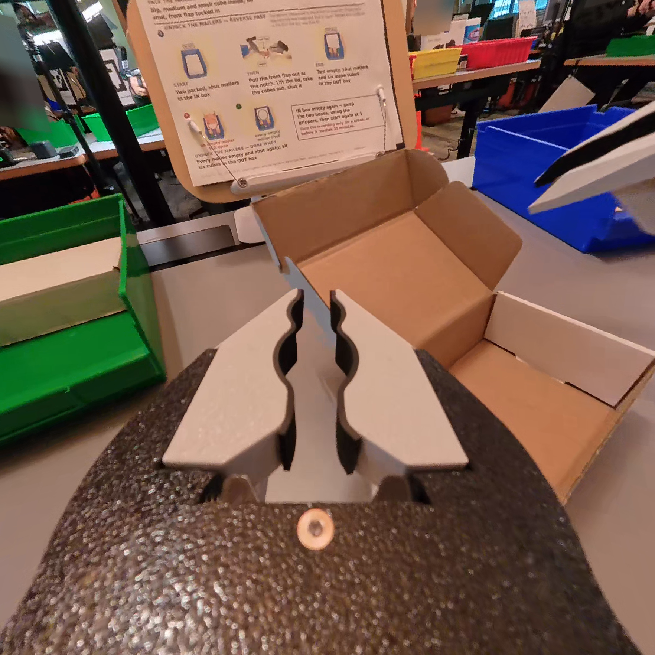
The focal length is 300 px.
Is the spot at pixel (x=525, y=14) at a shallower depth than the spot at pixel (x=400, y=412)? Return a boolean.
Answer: False
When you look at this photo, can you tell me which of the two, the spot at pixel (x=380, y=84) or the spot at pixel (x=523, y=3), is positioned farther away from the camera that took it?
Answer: spot at pixel (x=523, y=3)
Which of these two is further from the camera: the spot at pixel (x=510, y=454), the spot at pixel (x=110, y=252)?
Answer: spot at pixel (x=110, y=252)
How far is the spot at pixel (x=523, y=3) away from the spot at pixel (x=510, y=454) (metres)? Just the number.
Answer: 6.634
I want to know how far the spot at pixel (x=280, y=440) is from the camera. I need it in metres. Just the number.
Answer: 0.070
